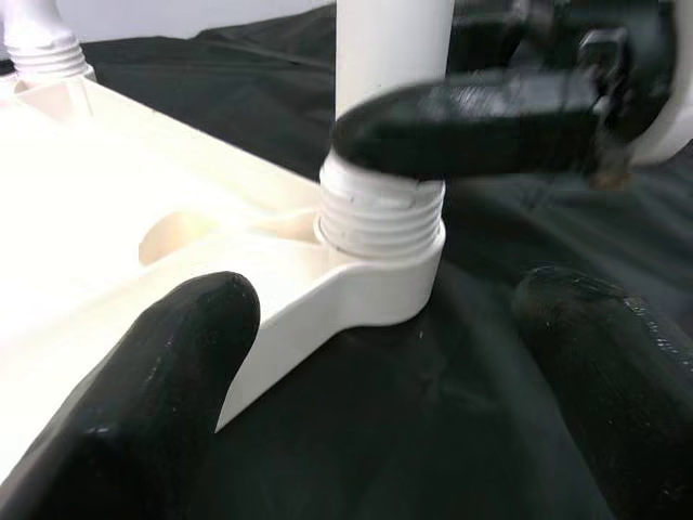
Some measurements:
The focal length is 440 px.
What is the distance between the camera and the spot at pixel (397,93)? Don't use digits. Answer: Twelve centimetres
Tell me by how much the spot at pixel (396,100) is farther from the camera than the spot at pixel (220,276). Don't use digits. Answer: Three centimetres
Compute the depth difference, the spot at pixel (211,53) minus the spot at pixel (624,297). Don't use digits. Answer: Forty-five centimetres
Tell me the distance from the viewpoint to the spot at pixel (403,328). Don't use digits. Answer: Nineteen centimetres
